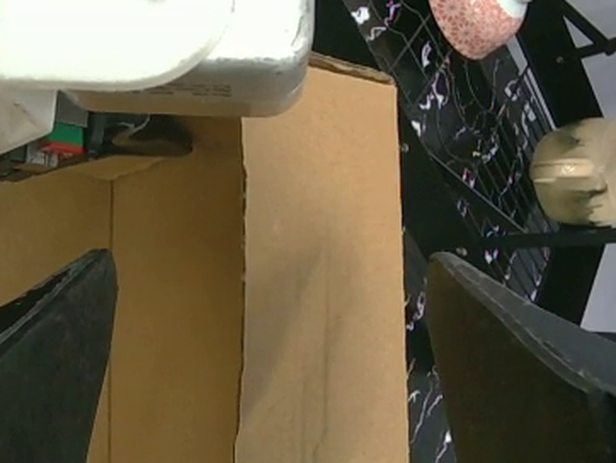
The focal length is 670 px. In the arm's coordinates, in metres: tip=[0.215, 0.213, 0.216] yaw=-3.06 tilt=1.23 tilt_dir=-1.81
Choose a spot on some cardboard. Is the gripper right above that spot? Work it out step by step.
Cardboard: pixel (249, 460)
Spot straight below the gripper: (263, 274)
Error right in the picture: about -0.001 m
Error up in the picture: about -0.039 m
Picture right, in the arm's axes = (cos(yaw), sin(yaw)) = (cos(-3.06), sin(-3.06)) = (-0.997, -0.082)
Picture up, in the arm's axes = (-sin(yaw), cos(yaw)) = (0.082, -0.997)
Move = error right * picture right + error up * picture up = -0.001 * (-0.997, -0.082) + (-0.039) * (0.082, -0.997) = (-0.002, 0.039) m
New position = tip + move = (0.215, 0.213) + (-0.002, 0.039) = (0.213, 0.252) m
Length of the move = sqrt((-0.002)^2 + 0.039^2) = 0.039 m
Lined up (within 0.02 m)? 0.039 >= 0.02, so no
